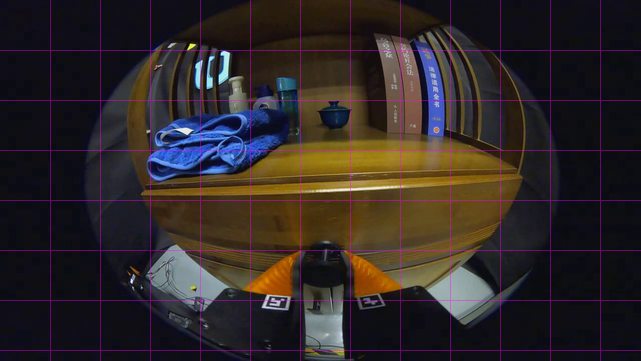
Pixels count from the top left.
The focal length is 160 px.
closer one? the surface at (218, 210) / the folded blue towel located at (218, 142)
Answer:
The surface at (218, 210)
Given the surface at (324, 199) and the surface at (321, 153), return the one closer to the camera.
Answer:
The surface at (324, 199)
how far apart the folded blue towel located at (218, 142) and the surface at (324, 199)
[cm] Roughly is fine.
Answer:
~13 centimetres
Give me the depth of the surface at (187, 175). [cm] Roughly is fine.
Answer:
~14 centimetres
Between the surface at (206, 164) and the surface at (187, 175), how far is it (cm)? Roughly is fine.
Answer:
~4 centimetres
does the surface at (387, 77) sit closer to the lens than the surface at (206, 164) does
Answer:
No
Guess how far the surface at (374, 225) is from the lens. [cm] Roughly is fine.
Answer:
~12 centimetres
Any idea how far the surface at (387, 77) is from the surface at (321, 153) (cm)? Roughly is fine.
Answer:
~23 centimetres
